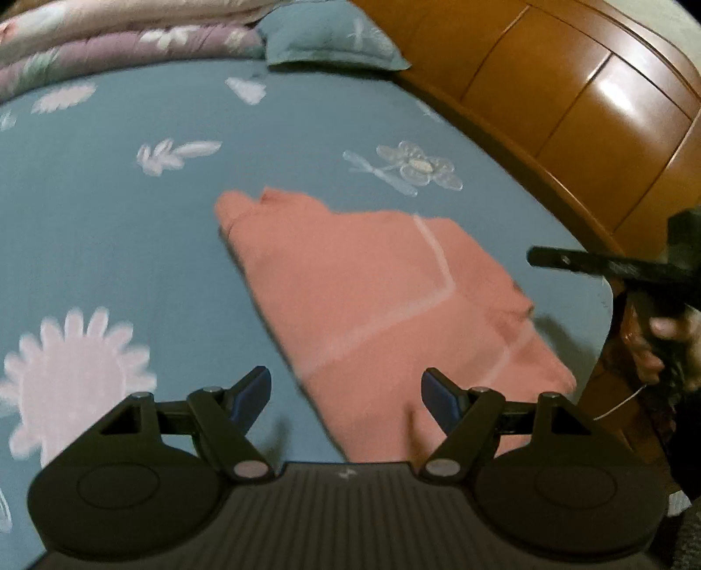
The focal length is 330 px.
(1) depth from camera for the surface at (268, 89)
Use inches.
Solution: 21.7in
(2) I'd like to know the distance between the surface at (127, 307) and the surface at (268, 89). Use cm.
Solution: 54.0cm
